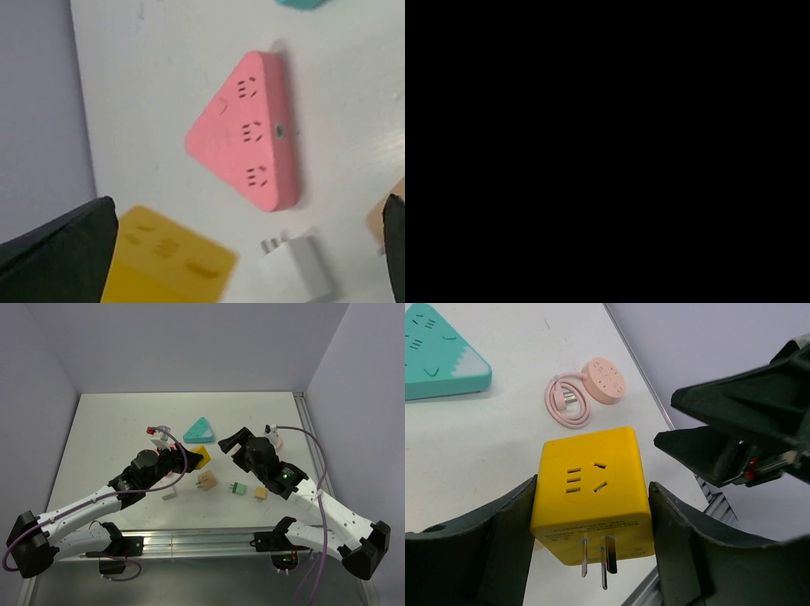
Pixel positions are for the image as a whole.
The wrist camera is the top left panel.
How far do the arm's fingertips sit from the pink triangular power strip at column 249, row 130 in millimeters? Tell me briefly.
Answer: Around 305mm to the pink triangular power strip at column 249, row 130.
